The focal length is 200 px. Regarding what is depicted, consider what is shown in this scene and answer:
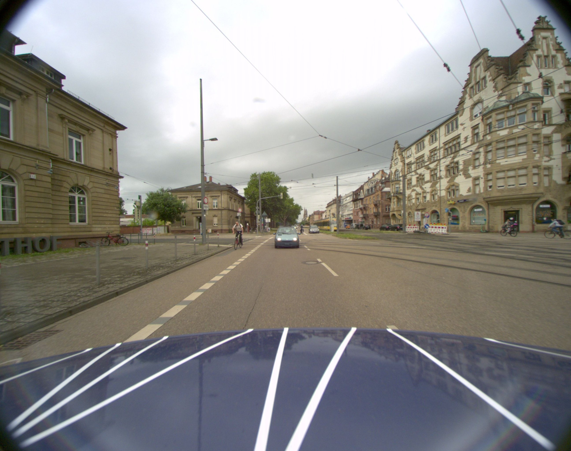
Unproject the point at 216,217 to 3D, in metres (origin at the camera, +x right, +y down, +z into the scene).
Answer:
(-15.62, -2.42, 44.81)

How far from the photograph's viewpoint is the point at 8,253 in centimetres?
987

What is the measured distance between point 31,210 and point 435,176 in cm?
4905

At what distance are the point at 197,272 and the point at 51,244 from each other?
11181 mm

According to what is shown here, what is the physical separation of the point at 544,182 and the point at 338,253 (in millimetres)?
31076

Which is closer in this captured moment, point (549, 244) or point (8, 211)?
point (8, 211)

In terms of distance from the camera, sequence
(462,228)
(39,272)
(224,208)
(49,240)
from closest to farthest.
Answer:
(39,272) < (49,240) < (462,228) < (224,208)

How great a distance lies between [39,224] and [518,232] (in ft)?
127

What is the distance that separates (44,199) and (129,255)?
6.50 meters

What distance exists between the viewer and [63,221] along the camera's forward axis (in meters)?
13.2

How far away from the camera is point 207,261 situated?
9858 mm

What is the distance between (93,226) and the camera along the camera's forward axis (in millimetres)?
15149

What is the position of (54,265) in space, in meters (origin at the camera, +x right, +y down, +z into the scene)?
(-9.67, 1.58, 8.37)

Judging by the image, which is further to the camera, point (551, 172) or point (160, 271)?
point (551, 172)

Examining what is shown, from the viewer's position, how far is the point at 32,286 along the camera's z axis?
5.63 metres

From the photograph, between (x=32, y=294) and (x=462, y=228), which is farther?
(x=462, y=228)

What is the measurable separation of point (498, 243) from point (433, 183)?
27.0 meters

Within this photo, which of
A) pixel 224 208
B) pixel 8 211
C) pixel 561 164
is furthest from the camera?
pixel 224 208

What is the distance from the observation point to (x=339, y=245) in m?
15.5

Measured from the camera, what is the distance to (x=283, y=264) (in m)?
8.57

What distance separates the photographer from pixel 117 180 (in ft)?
56.6

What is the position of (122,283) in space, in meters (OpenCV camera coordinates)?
(-4.83, 1.64, 5.91)

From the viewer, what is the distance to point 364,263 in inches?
318
